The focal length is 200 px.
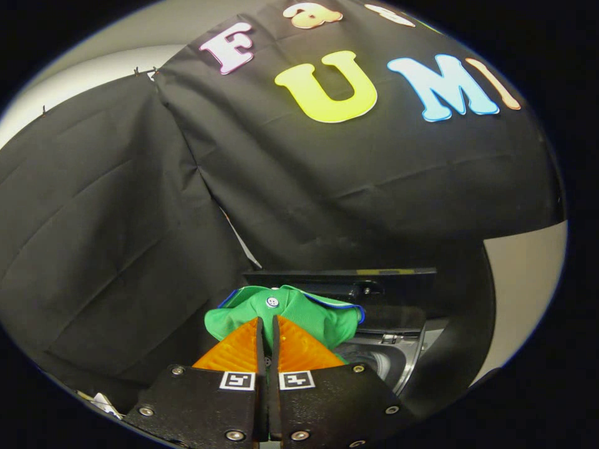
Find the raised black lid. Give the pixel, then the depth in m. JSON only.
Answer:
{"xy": [354, 277], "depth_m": 0.292}

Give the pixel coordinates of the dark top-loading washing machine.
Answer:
[453,349]

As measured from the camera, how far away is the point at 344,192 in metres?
0.724

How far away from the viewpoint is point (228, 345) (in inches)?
3.68

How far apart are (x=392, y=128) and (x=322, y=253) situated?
63.2cm

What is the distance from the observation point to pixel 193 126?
2.206 feet

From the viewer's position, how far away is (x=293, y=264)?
0.904m

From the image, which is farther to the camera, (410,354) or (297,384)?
(410,354)

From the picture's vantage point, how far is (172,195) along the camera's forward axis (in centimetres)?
67.4

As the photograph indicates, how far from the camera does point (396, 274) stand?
0.255 meters

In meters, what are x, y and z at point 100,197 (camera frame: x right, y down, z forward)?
(-0.671, -0.121, 0.444)

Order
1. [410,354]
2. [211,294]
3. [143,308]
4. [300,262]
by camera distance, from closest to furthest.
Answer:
[410,354] → [143,308] → [211,294] → [300,262]

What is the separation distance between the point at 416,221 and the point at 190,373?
2.664 feet

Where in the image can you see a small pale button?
(272, 303)

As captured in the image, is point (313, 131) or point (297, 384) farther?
point (313, 131)

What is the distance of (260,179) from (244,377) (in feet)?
2.457

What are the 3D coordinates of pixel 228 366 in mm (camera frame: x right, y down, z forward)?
(-32, 82, 74)

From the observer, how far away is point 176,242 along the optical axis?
2.215 ft

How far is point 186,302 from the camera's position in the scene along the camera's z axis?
0.661 meters

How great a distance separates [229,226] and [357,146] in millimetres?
611
